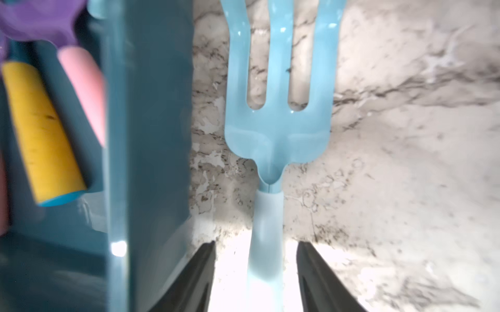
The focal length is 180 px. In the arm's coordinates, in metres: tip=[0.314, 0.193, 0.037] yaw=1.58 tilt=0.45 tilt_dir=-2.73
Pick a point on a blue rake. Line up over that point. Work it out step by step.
Blue rake: pixel (278, 135)
Spot straight below the gripper: (255, 244)
Gap right in the image ≈ 0.013 m
Gap up in the image ≈ 0.062 m
Image right, in the arm's axes = (cos(yaw), sin(yaw)) = (cos(1.58), sin(1.58)) = (-0.009, 1.000)
Image up, in the arm's axes = (-sin(yaw), cos(yaw)) = (-1.000, -0.009)
Move = gap right * image right + gap up * image up = 0.013 * (-0.009, 1.000) + 0.062 * (-1.000, -0.009) = (-0.062, 0.012) m
Target = tip + move = (0.314, 0.193) + (-0.062, 0.012) = (0.252, 0.205) m
Length of the move = sqrt((-0.062)^2 + 0.012^2) = 0.063 m
Lined up already (within 0.02 m)? 0.063 >= 0.02, so no
